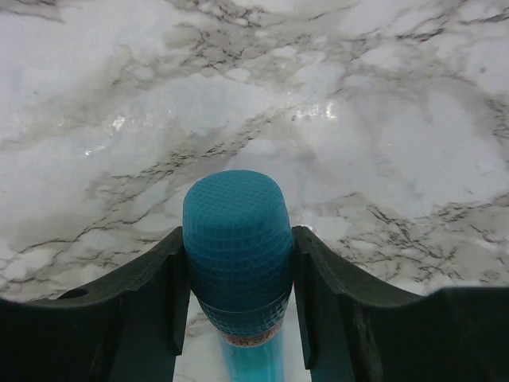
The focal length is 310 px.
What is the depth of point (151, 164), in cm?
19.2
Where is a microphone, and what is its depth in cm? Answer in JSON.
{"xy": [235, 222], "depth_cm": 11.0}
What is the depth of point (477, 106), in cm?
20.3
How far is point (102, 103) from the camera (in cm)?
18.1
